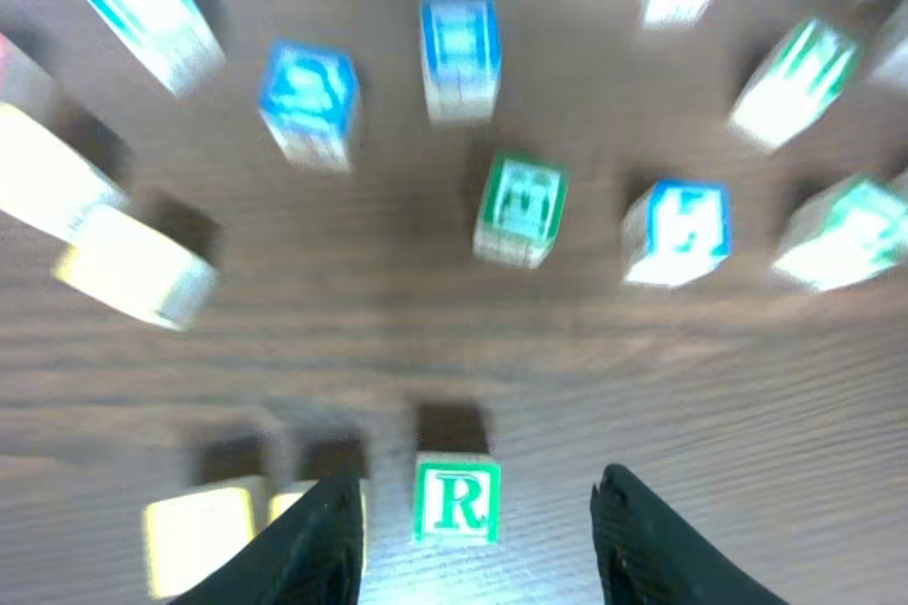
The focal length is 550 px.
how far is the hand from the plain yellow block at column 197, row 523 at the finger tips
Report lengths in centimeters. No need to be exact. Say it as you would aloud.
thirteen centimetres
